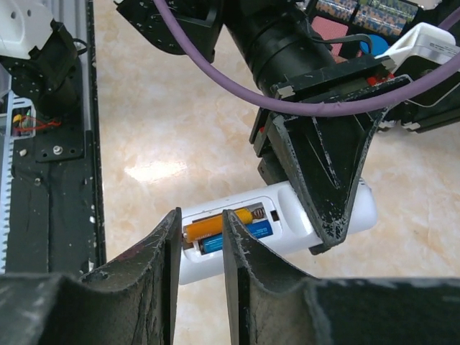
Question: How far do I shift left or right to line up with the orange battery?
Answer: right: 0.2cm

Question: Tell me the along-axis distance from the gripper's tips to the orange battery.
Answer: approximately 1.4cm

